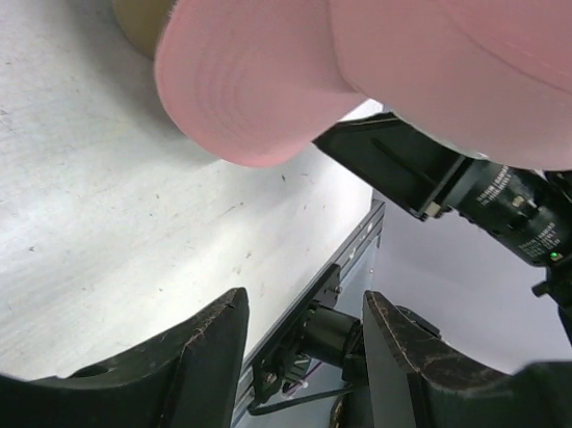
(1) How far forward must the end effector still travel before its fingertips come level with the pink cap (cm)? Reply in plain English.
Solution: Approximately 1.0cm.
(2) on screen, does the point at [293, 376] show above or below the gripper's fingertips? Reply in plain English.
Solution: In the shot, the point at [293, 376] is below the gripper's fingertips.
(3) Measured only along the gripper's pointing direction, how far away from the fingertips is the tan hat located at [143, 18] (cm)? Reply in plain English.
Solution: Around 9.6cm to go.
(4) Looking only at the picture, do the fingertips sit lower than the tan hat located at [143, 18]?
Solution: Yes.
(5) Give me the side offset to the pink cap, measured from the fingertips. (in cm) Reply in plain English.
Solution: Close to 5.5cm to the right.
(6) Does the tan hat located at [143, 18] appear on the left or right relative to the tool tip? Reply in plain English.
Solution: Looks like left.
